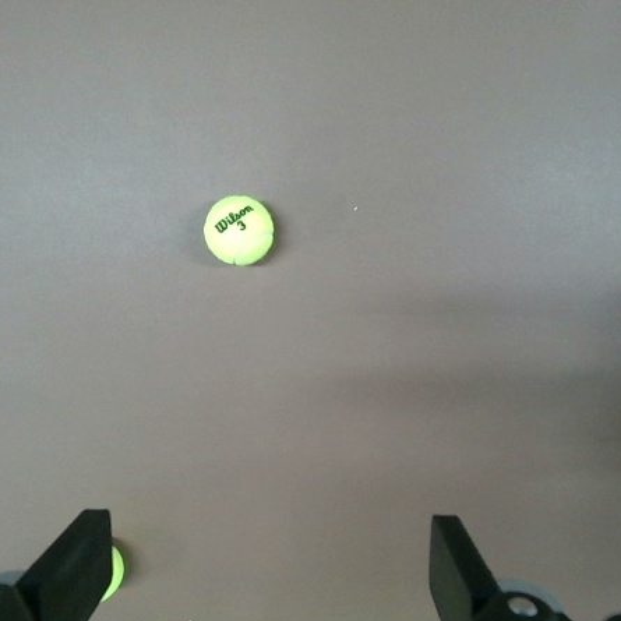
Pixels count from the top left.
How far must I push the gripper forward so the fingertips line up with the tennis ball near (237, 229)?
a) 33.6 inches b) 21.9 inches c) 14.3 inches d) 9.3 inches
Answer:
c) 14.3 inches
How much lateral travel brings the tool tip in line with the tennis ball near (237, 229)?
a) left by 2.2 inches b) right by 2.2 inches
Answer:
a) left by 2.2 inches
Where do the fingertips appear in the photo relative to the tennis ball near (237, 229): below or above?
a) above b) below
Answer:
b) below
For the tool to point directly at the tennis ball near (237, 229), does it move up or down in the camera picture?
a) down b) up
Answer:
b) up
